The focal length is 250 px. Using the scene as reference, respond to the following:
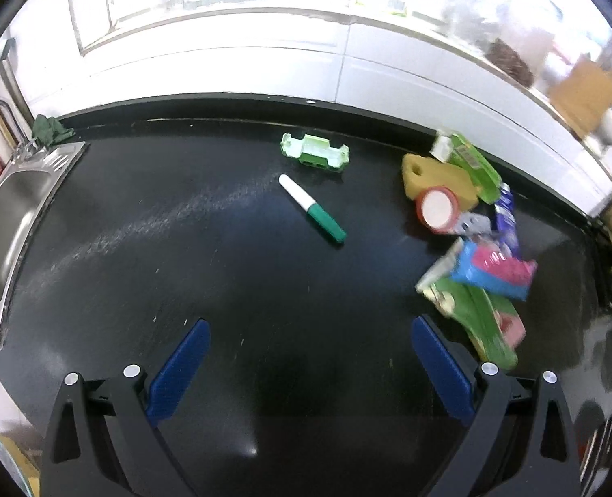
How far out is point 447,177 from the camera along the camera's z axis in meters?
0.269

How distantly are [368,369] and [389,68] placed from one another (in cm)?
33.5

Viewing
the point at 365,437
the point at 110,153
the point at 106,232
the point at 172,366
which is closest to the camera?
the point at 172,366

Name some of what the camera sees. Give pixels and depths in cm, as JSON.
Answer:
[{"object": "green-and-white marker", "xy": [311, 214], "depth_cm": 24.8}, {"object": "small crumpled green box", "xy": [314, 152], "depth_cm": 27.3}]

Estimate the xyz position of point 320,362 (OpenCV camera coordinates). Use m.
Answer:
(0.012, 0.095, 0.192)

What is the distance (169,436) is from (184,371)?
0.148 meters

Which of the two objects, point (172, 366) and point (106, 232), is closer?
point (172, 366)

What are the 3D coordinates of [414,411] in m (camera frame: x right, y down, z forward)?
(0.097, 0.147, 0.174)

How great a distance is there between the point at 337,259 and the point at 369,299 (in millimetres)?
49

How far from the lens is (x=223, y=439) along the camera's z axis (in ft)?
0.501

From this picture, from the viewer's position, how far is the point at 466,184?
0.883ft

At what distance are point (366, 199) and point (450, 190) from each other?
106 millimetres

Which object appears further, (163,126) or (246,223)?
(163,126)

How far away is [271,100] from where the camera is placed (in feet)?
0.971

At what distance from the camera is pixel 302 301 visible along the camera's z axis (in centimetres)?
21.6

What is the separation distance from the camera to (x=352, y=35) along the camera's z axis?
21.0 cm

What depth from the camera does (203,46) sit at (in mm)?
232

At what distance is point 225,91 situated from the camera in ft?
0.982
